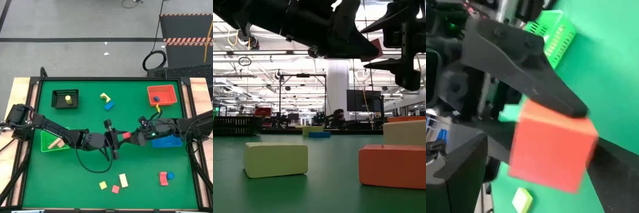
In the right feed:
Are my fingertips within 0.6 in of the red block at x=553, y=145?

nope

